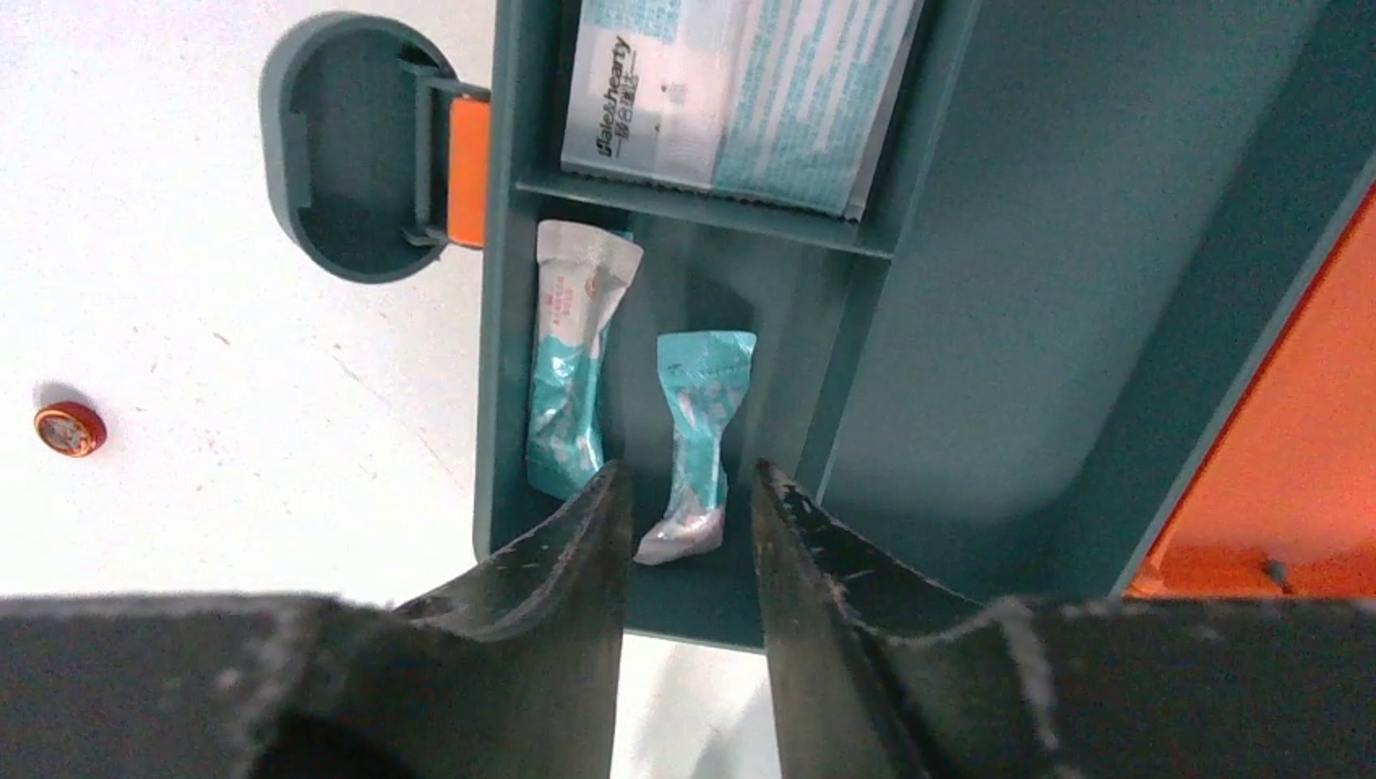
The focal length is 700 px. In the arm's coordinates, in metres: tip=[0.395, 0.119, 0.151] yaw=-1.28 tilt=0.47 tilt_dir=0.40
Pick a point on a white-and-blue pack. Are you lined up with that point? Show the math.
White-and-blue pack: at (732, 93)
Where the gripper would land: (696, 425)
Error right in the picture ≈ 0.007 m
Error up in the picture ≈ 0.074 m
Picture right, in the arm's axes = (cos(yaw), sin(yaw)) = (cos(-1.28), sin(-1.28)) = (0.287, -0.958)
Picture up, in the arm's axes = (-sin(yaw), cos(yaw)) = (0.958, 0.287)
Move = error right · picture right + error up · picture up = 0.007 · (0.287, -0.958) + 0.074 · (0.958, 0.287) = (0.073, 0.015) m
Goal = tip + move = (0.395, 0.119) + (0.073, 0.015) = (0.468, 0.134) m
Distance to move = √(0.073² + 0.015²) = 0.075 m
Lined up (within 0.02 m)? 0.075 ≥ 0.02, so no
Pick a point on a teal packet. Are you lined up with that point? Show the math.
Teal packet: at (705, 357)
Where the gripper would land: (696, 425)
Error right in the picture ≈ 0.001 m
Error up in the picture ≈ 0.017 m
Picture right, in the arm's axes = (cos(yaw), sin(yaw)) = (cos(-1.28), sin(-1.28)) = (0.287, -0.958)
Picture up, in the arm's axes = (-sin(yaw), cos(yaw)) = (0.958, 0.287)
Move = error right · picture right + error up · picture up = 0.001 · (0.287, -0.958) + 0.017 · (0.958, 0.287) = (0.017, 0.004) m
Goal = tip + move = (0.395, 0.119) + (0.017, 0.004) = (0.412, 0.123) m
Distance to move = √(0.017² + 0.004²) = 0.017 m
Lined up (within 0.02 m)? 0.017 < 0.02, so yes
